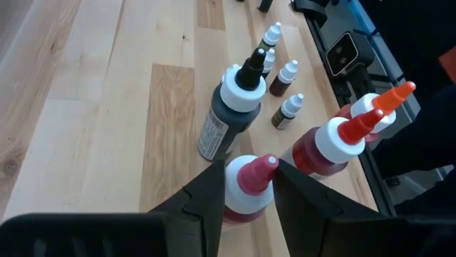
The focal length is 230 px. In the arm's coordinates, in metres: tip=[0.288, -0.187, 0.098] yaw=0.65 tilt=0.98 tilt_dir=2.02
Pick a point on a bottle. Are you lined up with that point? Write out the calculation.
Bottle: pixel (246, 192)
Where the gripper would land if lowered vertically: (250, 170)
Gap right in the image ≈ -0.001 m
Gap up in the image ≈ -0.008 m
Image right, in the arm's axes = (cos(yaw), sin(yaw)) = (cos(0.65), sin(0.65)) = (0.796, 0.605)
Image up, in the arm's axes = (-sin(yaw), cos(yaw)) = (-0.605, 0.796)
Move = gap right * image right + gap up * image up = -0.001 * (0.796, 0.605) + (-0.008) * (-0.605, 0.796) = (0.004, -0.007) m
Goal = tip + move = (0.288, -0.187) + (0.004, -0.007) = (0.292, -0.194) m
Distance to move = sqrt(0.004^2 + (-0.007)^2) = 0.008 m
Lined up (within 0.02 m)? 0.008 < 0.02, so yes
